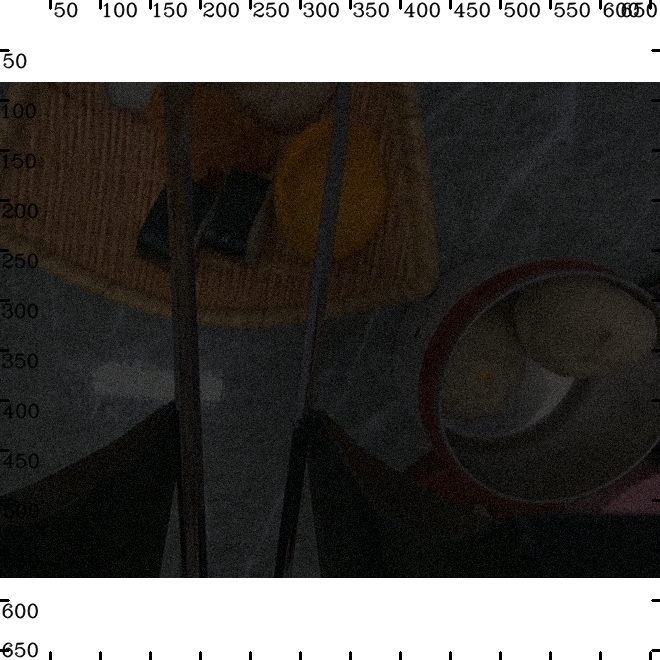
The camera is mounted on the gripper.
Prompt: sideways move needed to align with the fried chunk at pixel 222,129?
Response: Left 1.4 cm

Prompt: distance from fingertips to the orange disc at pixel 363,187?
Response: Approx. 14.1 cm

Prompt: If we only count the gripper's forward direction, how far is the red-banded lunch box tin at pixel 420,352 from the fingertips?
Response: Approx. 7.1 cm

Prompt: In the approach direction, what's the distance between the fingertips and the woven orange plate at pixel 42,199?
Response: Approx. 13.5 cm

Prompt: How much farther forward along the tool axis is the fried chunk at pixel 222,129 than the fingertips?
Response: Approx. 13.4 cm

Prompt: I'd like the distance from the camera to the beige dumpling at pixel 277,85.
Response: Approx. 21.4 cm

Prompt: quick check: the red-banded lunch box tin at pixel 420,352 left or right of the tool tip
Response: Right

